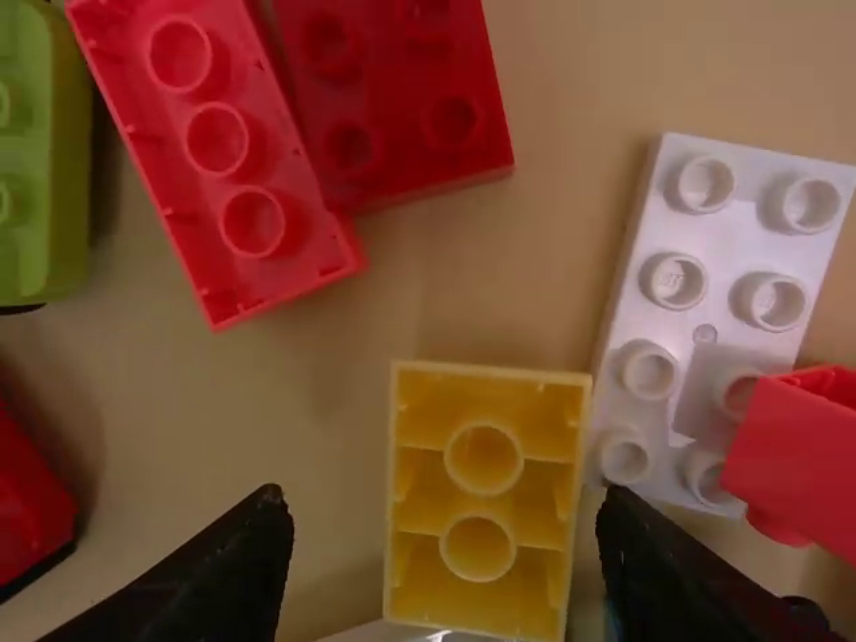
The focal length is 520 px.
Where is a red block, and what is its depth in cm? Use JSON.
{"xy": [182, 70], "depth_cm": 9.8}
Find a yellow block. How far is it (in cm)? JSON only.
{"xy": [447, 494], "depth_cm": 8.8}
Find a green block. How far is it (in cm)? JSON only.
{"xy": [46, 87], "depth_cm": 9.1}
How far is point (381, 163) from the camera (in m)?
0.08
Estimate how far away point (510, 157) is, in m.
0.08
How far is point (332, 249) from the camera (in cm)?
9.9
